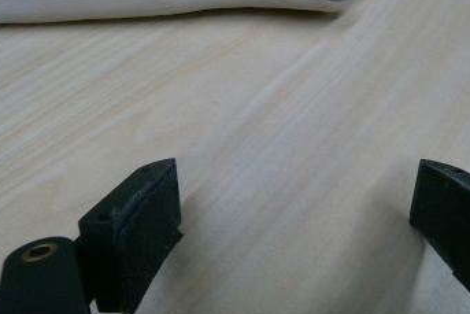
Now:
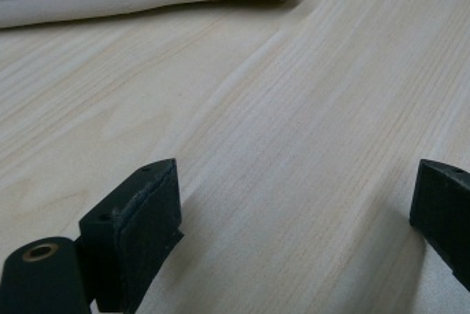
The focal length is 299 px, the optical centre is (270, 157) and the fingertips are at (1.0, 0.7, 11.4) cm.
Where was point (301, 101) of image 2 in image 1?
[338, 119]
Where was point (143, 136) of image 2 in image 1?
[175, 142]
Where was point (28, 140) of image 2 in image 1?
[62, 138]
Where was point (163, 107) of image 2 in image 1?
[197, 114]
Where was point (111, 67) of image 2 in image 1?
[148, 69]
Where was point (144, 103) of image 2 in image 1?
[178, 108]
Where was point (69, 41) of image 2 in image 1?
[108, 40]
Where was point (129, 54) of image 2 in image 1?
[166, 56]
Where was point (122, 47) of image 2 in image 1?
[160, 49]
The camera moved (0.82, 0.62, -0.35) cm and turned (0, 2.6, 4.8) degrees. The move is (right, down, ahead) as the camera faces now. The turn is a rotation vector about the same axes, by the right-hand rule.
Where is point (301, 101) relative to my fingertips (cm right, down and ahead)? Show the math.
Match in image 1: (338, 119)
Lens distortion: small
With the camera's turn undone = (338, 119) rotated by (0, -2.6, -4.8) degrees = (321, 114)
Parallax in x = 321 - 301 = 20 px
Pixels from centre = 321 - 270 = 51 px
Depth = (focal length * move right - pixels from centre * move ahead) / parallax = (299 * 0.82 - 51 * (-0.35)) / 20 = (245.18 - (-17.85)) / 20 = 263.03 / 20 = 13.2 cm
Right of the camera = (x - centre x) * depth / focal length = (301 - 270) * 13.2 / 299 = 1.4 cm
Down from the camera = (y - centre y) * depth / focal length = (101 - 157) * 13.2 / 299 = -2.5 cm
From the fingertips = (right, down, depth) - fingertips = (1.4, -2.5, 13.2) - (1.0, 0.7, 11.4) = (0.4, -3.2, 1.8) cm
Between the fingers? no
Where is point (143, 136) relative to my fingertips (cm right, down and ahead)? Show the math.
Match in image 1: (175, 142)
Lens distortion: small
With the camera's turn undone = (175, 142) rotated by (0, -2.6, -4.8) degrees = (159, 150)
Parallax in x = 159 - 143 = 16 px
Pixels from centre = 159 - 270 = -111 px
Depth = (focal length * move right - pixels from centre * move ahead) / parallax = (299 * 0.82 - (-111) * (-0.35)) / 16 = (245.18 - 38.85) / 16 = 206.33 / 16 = 12.9 cm
Right of the camera = (x - centre x) * depth / focal length = (143 - 270) * 12.9 / 299 = -5.5 cm
Down from the camera = (y - centre y) * depth / focal length = (136 - 157) * 12.9 / 299 = -0.9 cm
From the fingertips = (right, down, depth) - fingertips = (-5.5, -0.9, 12.9) - (1.0, 0.7, 11.4) = (-6.5, -1.6, 1.5) cm
Between the fingers? no
